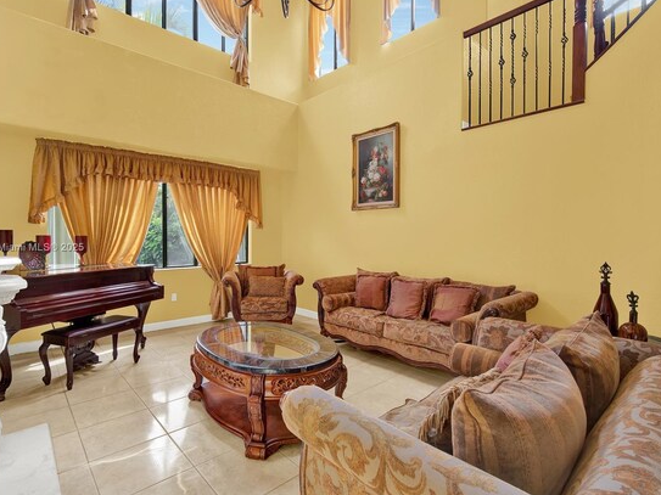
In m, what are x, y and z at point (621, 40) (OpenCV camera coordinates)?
(2.27, -1.62, 2.79)

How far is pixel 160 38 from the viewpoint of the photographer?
4708mm

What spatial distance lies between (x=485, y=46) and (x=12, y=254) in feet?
18.5

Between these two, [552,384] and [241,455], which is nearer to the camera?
[552,384]

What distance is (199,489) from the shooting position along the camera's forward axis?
69.0 inches

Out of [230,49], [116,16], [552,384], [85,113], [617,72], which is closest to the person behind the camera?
[552,384]

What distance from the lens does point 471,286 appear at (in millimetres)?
3543

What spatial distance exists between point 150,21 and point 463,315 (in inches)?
220

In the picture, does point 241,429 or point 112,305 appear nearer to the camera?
point 241,429

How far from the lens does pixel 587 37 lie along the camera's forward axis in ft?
10.4

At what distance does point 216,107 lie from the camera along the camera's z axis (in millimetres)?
4637

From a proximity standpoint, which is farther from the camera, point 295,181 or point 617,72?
point 295,181

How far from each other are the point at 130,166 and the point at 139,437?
11.0 feet

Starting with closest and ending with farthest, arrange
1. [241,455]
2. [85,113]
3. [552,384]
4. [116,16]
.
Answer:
[552,384], [241,455], [85,113], [116,16]

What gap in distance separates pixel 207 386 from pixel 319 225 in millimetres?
3140

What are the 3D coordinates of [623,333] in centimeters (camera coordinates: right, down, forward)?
(163, 48, 199)

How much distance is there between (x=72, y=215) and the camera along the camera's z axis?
12.9 feet

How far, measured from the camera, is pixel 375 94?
4.63m

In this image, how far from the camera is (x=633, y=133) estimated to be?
2.77 metres

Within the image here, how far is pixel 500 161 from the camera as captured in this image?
3551 mm

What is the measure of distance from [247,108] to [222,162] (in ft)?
2.84

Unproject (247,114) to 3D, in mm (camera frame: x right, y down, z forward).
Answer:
(-1224, -1942, 4995)

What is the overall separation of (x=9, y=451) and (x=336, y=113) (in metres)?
4.91
